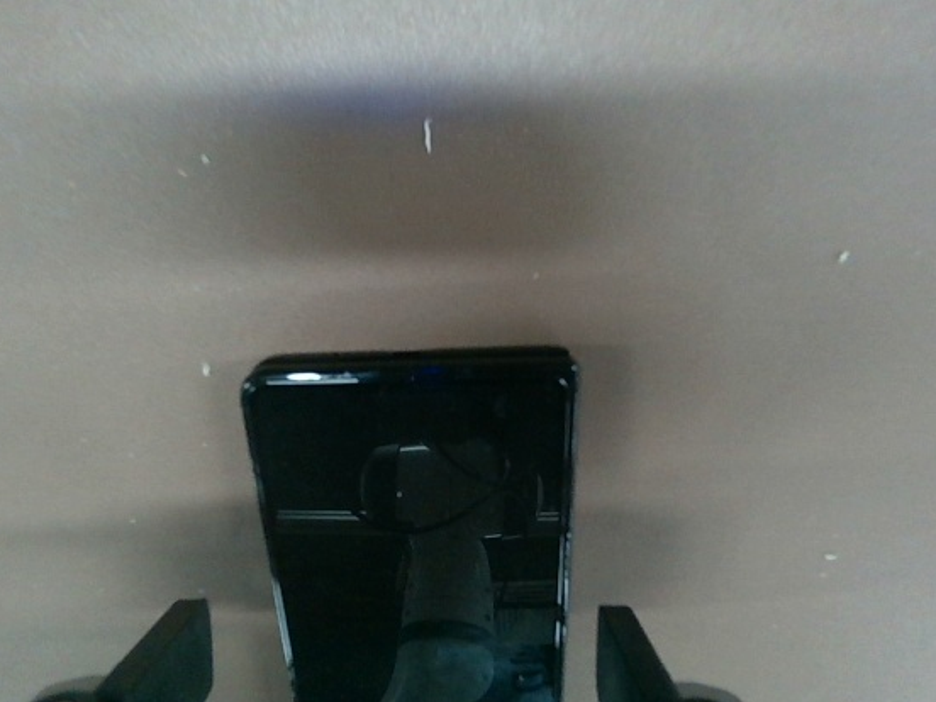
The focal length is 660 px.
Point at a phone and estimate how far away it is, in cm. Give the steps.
Location: (412, 472)
Edges: (272, 566), (567, 566)
Size in the image = 567 - 272 = 295 px
True size: about 6.9 cm
Depth = focal length * true size / size in the image = 660 * 6.9 / 295 = 15.4 cm
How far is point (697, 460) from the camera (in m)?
0.157
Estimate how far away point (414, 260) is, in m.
0.135
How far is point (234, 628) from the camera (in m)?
0.175
